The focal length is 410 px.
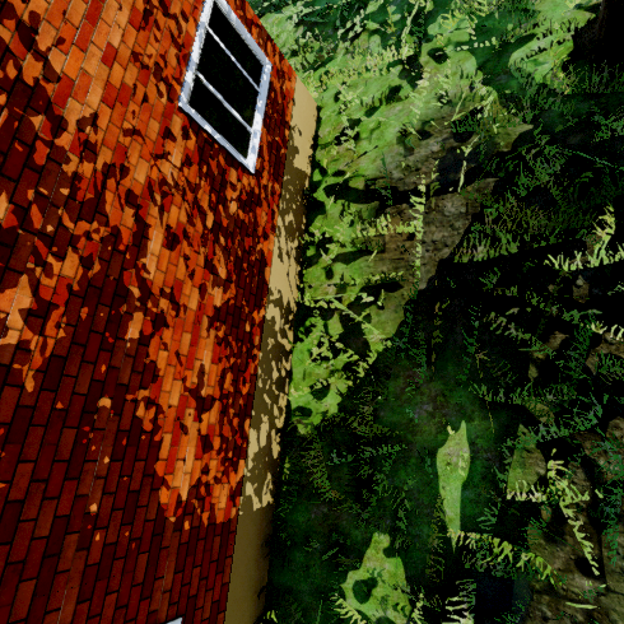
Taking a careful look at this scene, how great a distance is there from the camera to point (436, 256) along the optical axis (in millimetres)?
5462

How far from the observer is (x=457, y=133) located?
5807 millimetres

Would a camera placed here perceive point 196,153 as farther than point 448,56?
No

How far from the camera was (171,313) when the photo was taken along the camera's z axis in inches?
163

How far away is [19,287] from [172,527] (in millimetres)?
2663

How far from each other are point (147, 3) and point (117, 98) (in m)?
1.27

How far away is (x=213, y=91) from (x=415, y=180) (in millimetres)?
3081

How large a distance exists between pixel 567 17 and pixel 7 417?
7939 mm

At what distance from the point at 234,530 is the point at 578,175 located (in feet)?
19.1

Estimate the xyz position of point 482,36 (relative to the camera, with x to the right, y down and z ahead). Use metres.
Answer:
(2.63, -4.29, 6.06)

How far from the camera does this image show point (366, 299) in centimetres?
559

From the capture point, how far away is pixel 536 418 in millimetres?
4467

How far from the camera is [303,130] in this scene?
6824 mm

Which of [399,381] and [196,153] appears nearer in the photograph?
[196,153]

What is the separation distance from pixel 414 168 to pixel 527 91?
1.71m

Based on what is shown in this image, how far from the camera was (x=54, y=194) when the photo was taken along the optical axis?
3108 millimetres

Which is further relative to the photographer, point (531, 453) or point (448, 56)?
point (448, 56)

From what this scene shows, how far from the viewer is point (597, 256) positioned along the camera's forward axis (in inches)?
180

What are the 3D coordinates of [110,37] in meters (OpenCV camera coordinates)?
(-1.91, -2.59, 3.56)

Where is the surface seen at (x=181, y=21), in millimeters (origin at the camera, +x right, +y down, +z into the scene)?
(-1510, -3361, 4363)

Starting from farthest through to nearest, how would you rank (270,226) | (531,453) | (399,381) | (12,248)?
(270,226)
(399,381)
(531,453)
(12,248)

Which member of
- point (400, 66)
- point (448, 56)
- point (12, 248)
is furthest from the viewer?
point (400, 66)

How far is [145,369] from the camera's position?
12.6 ft
